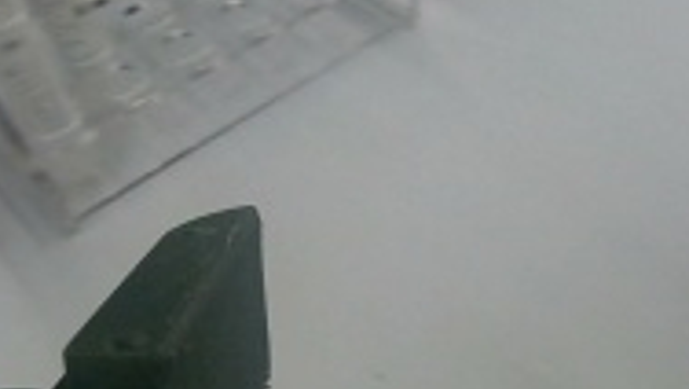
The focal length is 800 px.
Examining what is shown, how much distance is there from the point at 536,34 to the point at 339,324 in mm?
147

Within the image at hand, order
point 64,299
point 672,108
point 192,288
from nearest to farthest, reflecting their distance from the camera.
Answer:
point 192,288 < point 64,299 < point 672,108

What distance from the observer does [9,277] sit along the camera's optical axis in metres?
0.260

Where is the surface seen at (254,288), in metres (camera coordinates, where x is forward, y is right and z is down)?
(0.097, -0.010, 0.011)

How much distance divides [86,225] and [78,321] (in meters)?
0.038

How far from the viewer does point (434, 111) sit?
286 mm

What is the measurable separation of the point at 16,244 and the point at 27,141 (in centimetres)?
4.3

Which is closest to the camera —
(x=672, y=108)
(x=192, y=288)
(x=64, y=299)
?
(x=192, y=288)

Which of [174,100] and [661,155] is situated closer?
[661,155]

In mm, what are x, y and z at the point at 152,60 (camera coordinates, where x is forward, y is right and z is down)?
(262, -59, -41)

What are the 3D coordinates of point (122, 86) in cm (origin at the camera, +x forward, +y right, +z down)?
(25.8, -6.7, -3.2)

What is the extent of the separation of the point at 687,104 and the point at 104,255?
0.662 ft

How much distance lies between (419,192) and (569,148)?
0.176 feet

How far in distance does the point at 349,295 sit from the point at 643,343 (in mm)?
86

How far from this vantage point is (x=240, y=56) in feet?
1.012

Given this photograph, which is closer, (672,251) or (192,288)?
(192,288)

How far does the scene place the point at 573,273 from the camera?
231 millimetres

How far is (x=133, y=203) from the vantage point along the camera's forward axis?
27.5 cm

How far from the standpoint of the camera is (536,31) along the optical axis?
0.310m

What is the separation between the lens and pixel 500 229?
0.246m

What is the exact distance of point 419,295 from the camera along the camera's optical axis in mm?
233

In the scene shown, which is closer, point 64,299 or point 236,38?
point 64,299

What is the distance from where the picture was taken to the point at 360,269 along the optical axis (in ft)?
0.796
